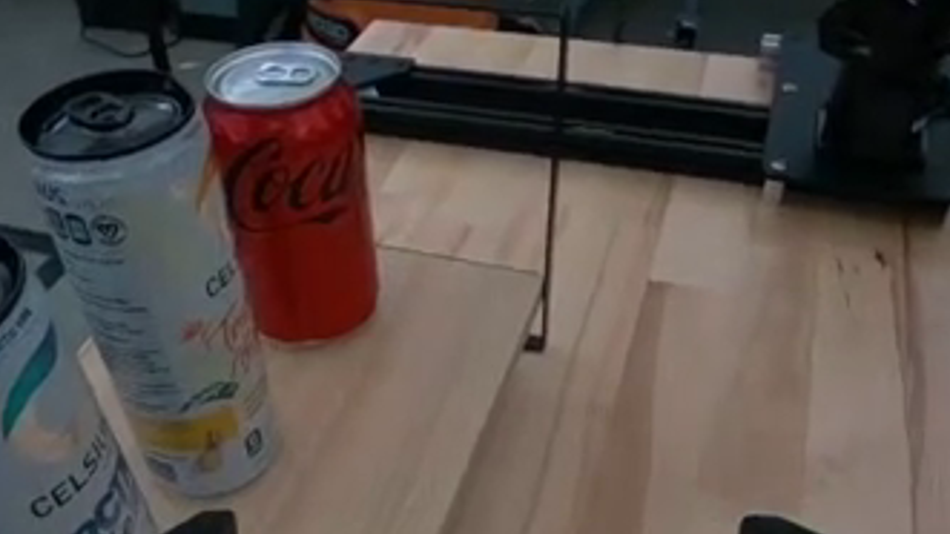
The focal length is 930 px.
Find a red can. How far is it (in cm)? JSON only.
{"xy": [285, 119], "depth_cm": 35.5}
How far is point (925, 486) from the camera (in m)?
0.421
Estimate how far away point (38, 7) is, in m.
3.180
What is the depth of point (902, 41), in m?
0.506
